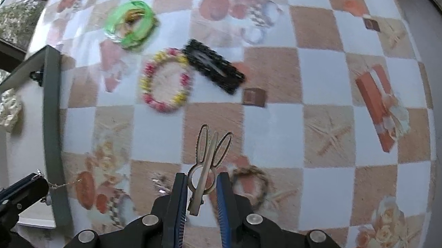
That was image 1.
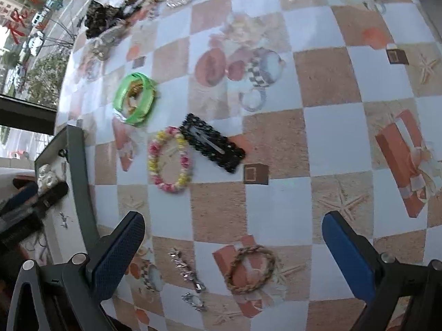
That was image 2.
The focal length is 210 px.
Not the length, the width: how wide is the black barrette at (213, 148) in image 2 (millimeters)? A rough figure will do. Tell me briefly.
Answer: The real width of the black barrette at (213, 148) in image 2 is roughly 31mm.
